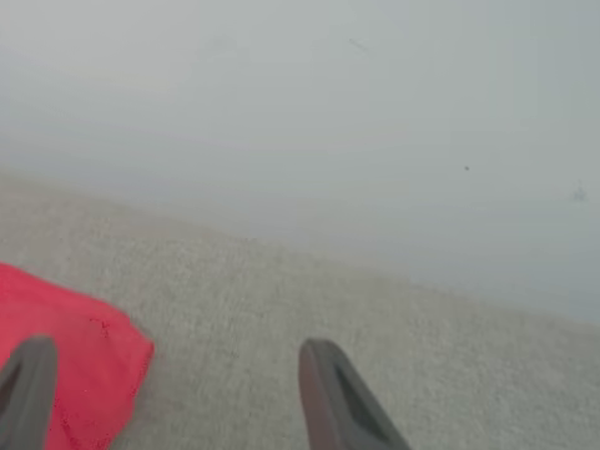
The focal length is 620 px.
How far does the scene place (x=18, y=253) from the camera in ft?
0.847

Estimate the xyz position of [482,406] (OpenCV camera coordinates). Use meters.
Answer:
(0.071, 0.073, 0.264)

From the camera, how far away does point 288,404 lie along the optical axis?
0.240 m

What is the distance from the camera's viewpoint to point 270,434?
0.230 m

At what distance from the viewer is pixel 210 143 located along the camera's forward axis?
398mm

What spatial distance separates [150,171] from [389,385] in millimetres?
238

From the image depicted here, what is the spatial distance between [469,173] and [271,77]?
0.432 feet

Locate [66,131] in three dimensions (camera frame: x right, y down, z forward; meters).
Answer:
(-0.157, -0.064, 0.404)

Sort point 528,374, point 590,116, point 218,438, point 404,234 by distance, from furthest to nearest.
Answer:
point 404,234, point 590,116, point 528,374, point 218,438

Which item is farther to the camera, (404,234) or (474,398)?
(404,234)

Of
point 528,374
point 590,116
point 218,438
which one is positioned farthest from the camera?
point 590,116

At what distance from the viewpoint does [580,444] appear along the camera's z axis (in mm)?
265

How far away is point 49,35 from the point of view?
0.347m

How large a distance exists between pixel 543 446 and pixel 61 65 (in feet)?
1.039

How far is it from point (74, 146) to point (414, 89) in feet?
0.731

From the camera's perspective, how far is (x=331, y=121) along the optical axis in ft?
1.234

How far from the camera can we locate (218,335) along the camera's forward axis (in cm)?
25.4

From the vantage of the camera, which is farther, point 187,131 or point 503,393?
point 187,131

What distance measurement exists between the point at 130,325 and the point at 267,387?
0.060 metres

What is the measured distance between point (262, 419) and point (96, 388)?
0.207 feet

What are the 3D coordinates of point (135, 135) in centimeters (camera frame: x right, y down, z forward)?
(-10.7, -6.0, 40.0)

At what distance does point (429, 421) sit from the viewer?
0.252 meters
